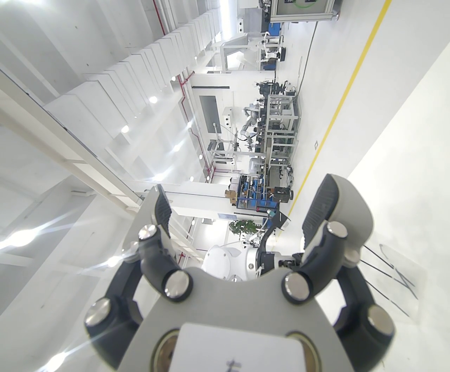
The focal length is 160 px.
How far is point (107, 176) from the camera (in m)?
4.42
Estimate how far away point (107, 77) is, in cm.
391.3
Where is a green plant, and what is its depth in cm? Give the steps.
Position in the image: (247, 226)
Edges: (229, 228), (258, 225)
Span in the image = √((258 − 229)² + (228 − 225)²) = 29 px
Physical span ≈ 114.7 cm
Depth = focal length × physical span / span in the image = 160 × 114.7 / 29 = 632.8 cm
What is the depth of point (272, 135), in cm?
424.7
